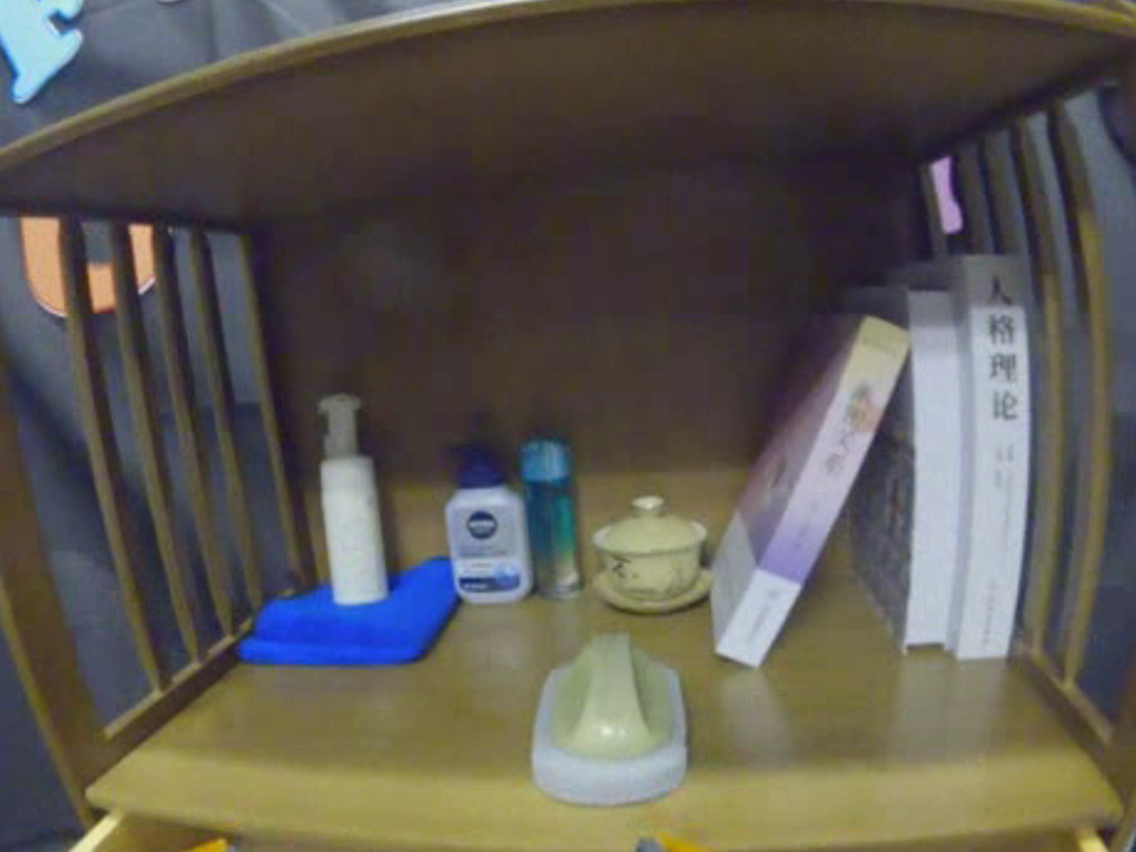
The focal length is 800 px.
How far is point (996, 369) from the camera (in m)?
0.357
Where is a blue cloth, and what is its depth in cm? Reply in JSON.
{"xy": [317, 633], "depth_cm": 55.7}
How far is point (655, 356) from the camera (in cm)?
57.5
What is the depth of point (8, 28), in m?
0.935
